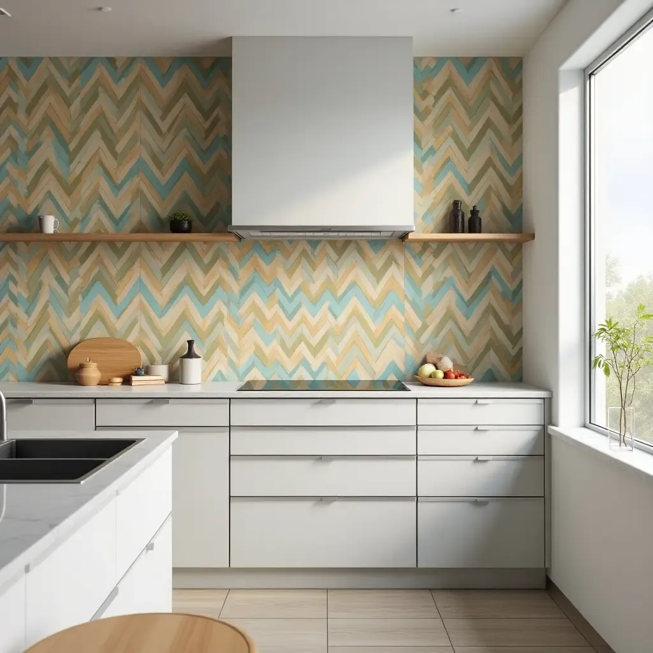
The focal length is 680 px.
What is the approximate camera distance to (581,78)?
10.3 feet

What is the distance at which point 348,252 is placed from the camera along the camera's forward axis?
12.4ft

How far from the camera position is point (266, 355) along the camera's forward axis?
377 cm

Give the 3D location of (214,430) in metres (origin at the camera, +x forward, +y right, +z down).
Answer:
(3.26, -0.54, 0.50)

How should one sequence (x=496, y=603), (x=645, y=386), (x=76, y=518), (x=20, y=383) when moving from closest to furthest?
1. (x=76, y=518)
2. (x=645, y=386)
3. (x=496, y=603)
4. (x=20, y=383)

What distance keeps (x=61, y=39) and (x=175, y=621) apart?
10.6 ft

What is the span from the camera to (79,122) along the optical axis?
3773 mm

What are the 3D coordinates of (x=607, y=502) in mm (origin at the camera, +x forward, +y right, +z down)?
(2561, 1061, 666)

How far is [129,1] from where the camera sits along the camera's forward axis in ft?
9.96

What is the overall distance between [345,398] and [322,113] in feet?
4.68

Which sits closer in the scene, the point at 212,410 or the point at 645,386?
the point at 645,386

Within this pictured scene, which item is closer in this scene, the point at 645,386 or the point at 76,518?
the point at 76,518

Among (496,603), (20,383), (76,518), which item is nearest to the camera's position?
(76,518)

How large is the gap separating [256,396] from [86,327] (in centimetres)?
119

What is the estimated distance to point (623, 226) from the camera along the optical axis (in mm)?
2744

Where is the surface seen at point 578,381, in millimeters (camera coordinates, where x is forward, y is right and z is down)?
(3129, 1164, 255)

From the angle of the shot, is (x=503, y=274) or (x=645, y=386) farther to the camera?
(x=503, y=274)

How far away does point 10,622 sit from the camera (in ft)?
3.59

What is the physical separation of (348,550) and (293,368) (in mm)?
1032

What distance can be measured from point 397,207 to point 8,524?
8.38 ft

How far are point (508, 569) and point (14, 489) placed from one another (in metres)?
2.56

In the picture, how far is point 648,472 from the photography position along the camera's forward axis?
2182 mm

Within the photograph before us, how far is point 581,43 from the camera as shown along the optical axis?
2.84m
